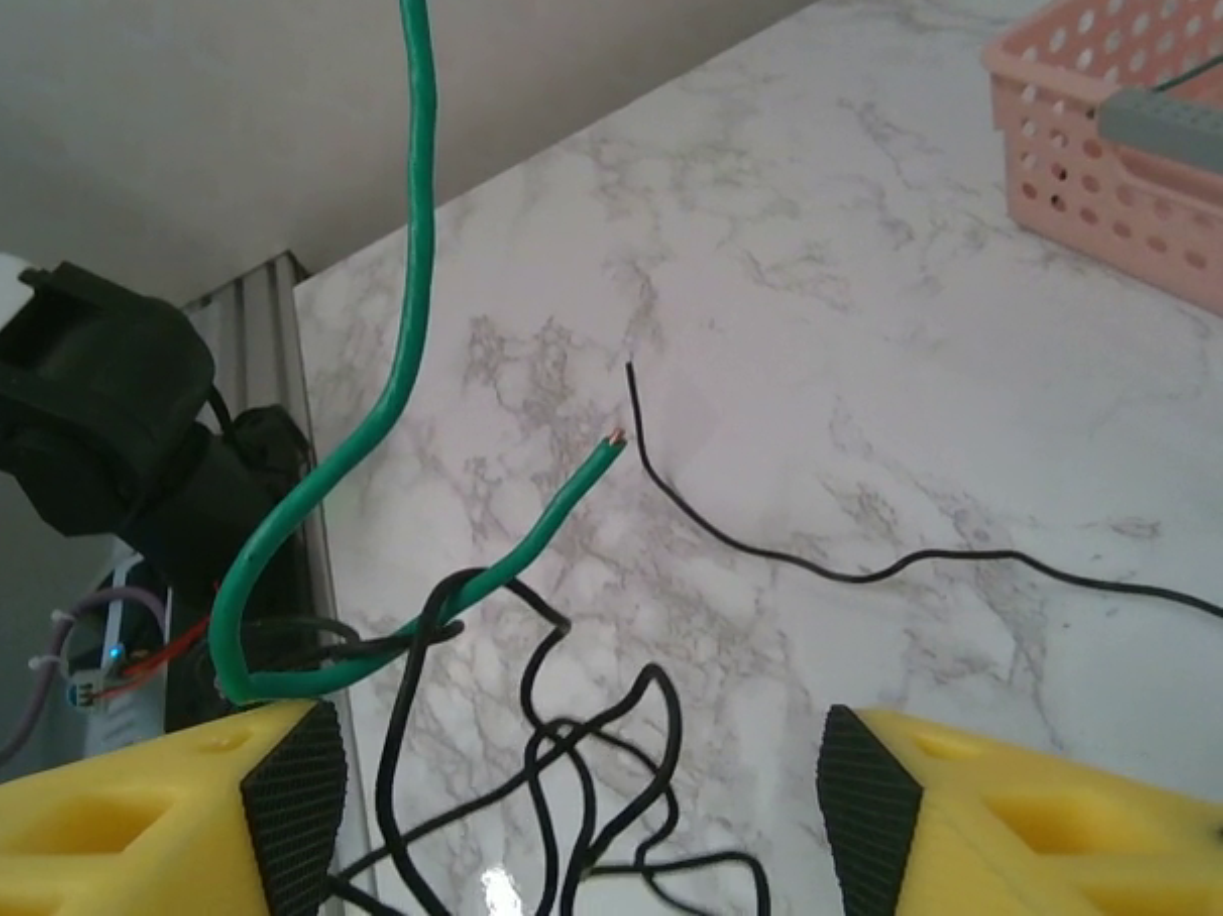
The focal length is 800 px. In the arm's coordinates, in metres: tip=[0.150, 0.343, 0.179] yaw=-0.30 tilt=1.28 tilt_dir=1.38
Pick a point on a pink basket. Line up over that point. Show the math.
Pink basket: at (1145, 23)
Going straight down, the gripper lands: below the picture
Offset right in the picture ~ 0.220 m
Offset up in the picture ~ 0.322 m
Picture right, in the arm's axes = (cos(yaw), sin(yaw)) = (cos(-0.30), sin(-0.30)) = (0.955, -0.296)
Picture up, in the arm's axes = (-sin(yaw), cos(yaw)) = (0.296, 0.955)
Move = offset right * picture right + offset up * picture up = 0.220 * (0.955, -0.296) + 0.322 * (0.296, 0.955) = (0.305, 0.242) m
Target = tip + move = (0.150, 0.343) + (0.305, 0.242) = (0.455, 0.585) m
Length of the move = sqrt(0.305**2 + 0.242**2) = 0.389 m
Lined up already (within 0.02 m)? 0.389 >= 0.02, so no
